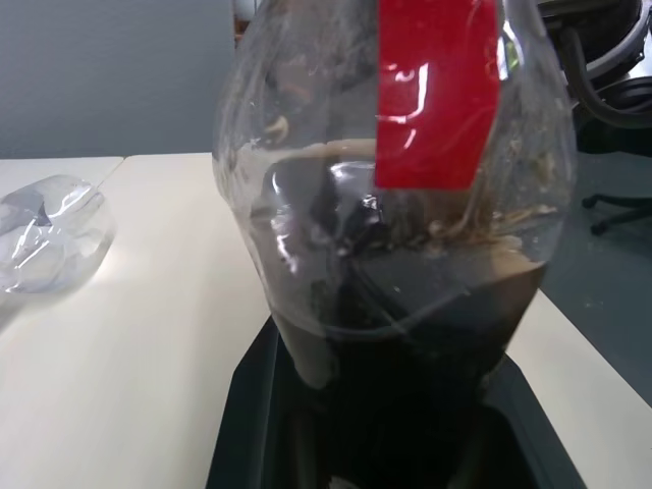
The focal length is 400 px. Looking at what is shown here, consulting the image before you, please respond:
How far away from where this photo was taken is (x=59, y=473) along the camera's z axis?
0.570ft

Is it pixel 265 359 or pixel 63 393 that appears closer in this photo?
pixel 265 359

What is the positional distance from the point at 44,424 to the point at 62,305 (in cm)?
8.8

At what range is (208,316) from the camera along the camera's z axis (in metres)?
0.250

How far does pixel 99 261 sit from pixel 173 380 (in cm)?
13.1

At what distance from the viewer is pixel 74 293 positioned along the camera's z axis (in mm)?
265

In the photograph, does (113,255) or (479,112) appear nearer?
(479,112)

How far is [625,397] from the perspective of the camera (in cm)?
20.7

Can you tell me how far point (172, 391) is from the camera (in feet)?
0.673

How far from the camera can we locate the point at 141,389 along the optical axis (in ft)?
0.676

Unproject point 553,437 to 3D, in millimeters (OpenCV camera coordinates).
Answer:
(36, 30, 61)

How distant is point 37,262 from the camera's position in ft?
0.786

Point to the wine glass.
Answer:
(52, 234)

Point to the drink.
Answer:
(406, 337)

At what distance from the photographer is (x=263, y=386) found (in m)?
0.062

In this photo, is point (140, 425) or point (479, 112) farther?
point (140, 425)

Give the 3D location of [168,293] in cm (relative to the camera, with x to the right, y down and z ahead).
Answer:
(-10.5, 3.1, 26.8)

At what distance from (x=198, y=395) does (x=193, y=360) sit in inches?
0.96

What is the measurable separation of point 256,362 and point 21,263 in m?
0.239
